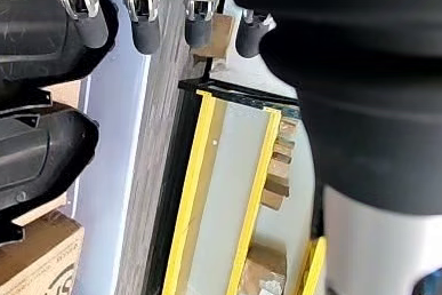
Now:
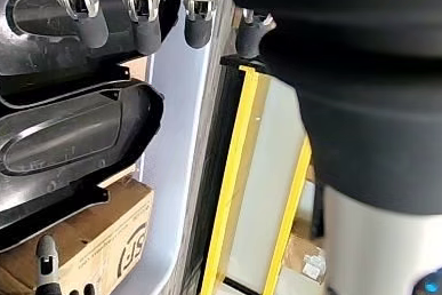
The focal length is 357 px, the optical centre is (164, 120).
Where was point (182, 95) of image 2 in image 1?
[118, 124]
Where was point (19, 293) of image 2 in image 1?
out of view
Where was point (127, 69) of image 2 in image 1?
[48, 93]
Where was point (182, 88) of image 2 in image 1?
[118, 116]
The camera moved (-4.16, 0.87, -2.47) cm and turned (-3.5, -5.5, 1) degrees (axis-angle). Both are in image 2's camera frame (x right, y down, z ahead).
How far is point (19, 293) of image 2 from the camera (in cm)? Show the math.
Same point in image 1: out of view, so can't triangulate
Estimated depth ≈ 34.6 cm
